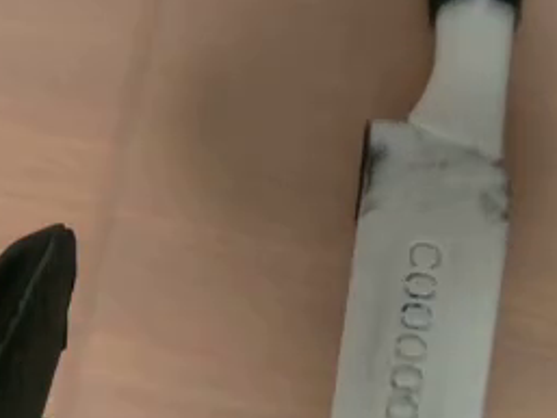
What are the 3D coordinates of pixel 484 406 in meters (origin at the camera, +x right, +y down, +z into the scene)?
(0.064, 0.061, 0.213)

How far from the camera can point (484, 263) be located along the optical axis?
212 mm

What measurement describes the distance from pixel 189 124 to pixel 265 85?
30 mm

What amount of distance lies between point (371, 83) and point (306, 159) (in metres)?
0.035

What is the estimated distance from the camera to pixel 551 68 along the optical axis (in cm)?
23.8

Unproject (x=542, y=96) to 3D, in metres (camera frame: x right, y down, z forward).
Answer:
(0.088, -0.037, 0.236)

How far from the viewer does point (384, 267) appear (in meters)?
0.217

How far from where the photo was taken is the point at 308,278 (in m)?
0.230

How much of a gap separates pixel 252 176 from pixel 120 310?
0.063 m

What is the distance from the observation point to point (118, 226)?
242 millimetres

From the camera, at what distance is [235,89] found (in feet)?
0.821

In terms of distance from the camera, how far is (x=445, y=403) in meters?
0.203

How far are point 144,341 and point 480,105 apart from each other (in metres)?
0.131

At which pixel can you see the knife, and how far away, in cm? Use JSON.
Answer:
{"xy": [423, 375], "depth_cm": 20.5}

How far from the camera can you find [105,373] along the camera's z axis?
0.229 m
